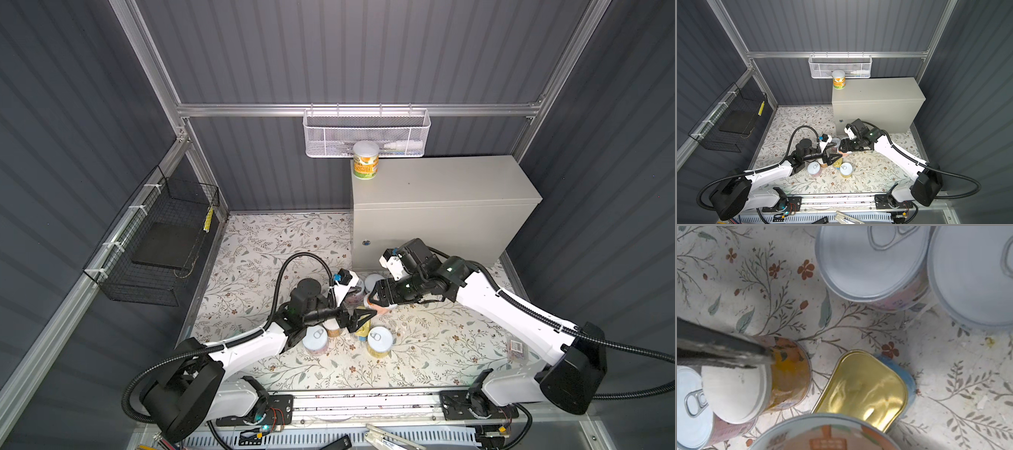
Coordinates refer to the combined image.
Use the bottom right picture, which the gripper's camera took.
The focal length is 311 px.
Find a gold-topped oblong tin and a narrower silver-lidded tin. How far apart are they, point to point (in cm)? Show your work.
Gold-topped oblong tin: pixel (863, 389), depth ≈ 21.6 cm
Narrower silver-lidded tin: pixel (872, 252), depth ≈ 19.4 cm
Difference across the image ≈ 8.1 cm
Depth difference = 21.6 − 19.4 = 2.2 cm
Distance = √(difference across the image² + depth difference²) = √(8.1² + 2.2²) = 8.4 cm
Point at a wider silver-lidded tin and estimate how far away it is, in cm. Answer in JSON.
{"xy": [1012, 250], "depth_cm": 16.0}
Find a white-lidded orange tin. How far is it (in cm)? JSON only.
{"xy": [784, 379], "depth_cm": 24.7}
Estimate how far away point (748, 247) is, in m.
0.313
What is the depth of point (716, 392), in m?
0.245
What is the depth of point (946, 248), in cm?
17.3
